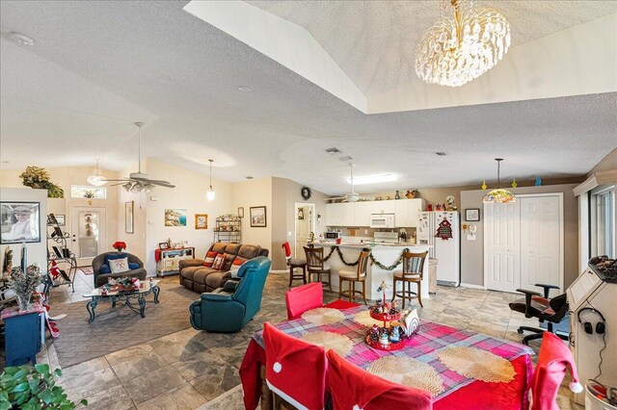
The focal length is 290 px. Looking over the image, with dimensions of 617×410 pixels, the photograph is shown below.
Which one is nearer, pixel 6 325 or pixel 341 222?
pixel 6 325

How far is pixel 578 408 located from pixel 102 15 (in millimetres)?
4705

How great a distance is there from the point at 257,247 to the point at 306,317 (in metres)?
4.19

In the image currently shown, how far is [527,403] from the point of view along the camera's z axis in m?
1.36

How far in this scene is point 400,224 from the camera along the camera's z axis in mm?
7609

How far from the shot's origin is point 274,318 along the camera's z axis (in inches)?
179

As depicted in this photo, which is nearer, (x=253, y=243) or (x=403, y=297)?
(x=403, y=297)

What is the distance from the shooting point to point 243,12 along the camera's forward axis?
200cm

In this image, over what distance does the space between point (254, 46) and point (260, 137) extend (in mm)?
3055

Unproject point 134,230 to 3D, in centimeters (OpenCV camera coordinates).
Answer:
(-486, 71, 816)

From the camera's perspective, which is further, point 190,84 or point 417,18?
point 190,84

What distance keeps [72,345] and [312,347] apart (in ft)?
12.5

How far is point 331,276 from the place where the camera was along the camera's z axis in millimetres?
6125

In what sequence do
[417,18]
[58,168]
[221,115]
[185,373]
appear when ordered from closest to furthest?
[417,18]
[185,373]
[221,115]
[58,168]

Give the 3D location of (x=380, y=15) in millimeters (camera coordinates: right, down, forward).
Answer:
(517, -1363, 2102)

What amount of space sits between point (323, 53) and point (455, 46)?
4.07ft

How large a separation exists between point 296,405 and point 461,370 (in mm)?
875

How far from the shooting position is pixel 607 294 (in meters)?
2.41

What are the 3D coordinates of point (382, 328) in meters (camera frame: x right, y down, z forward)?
(0.48, 0.80, 1.89)

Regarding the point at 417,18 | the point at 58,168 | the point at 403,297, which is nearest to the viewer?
the point at 417,18

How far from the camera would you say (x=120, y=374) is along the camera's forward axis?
293 cm

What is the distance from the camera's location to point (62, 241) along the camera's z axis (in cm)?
838

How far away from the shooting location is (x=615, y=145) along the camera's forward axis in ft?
11.5
